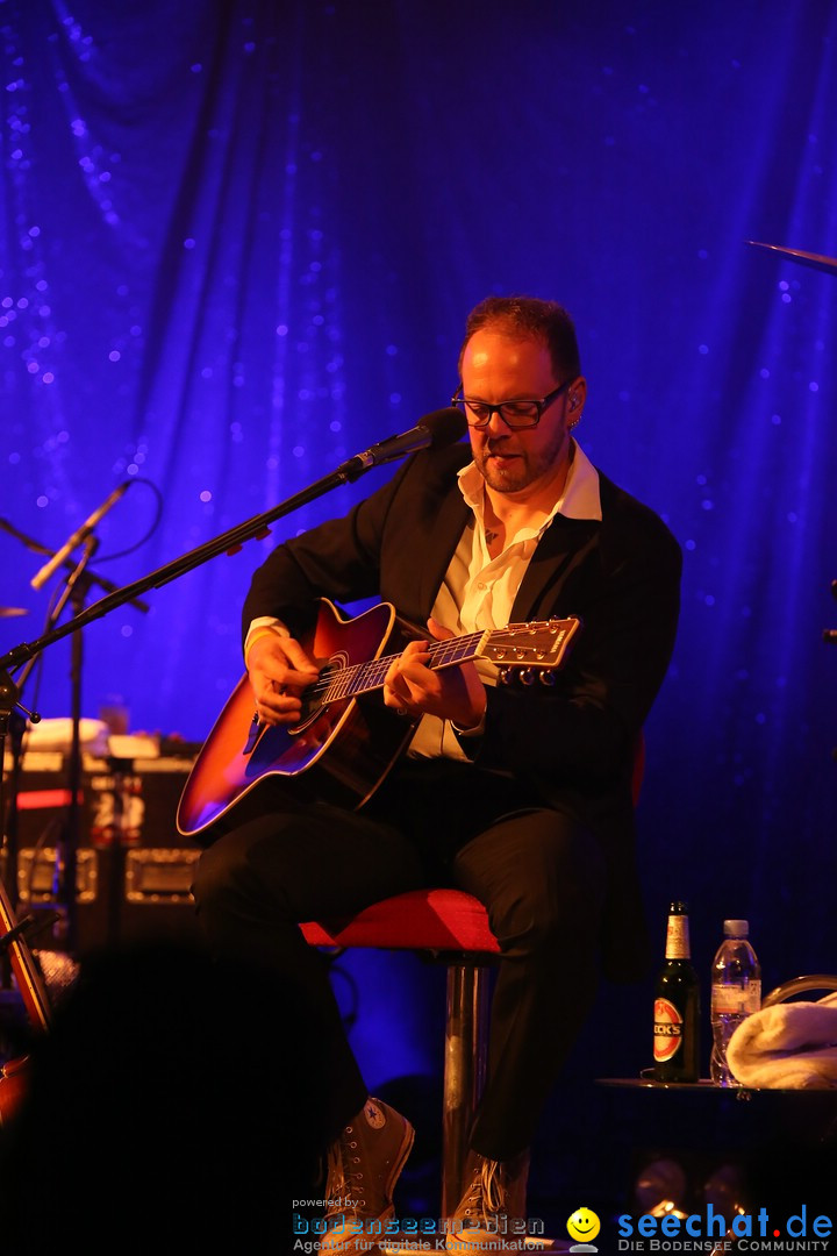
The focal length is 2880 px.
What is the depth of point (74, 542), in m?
8.27
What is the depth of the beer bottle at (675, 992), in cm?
550.8
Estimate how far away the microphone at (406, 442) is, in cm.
527.3
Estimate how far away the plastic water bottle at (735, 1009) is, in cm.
630.9
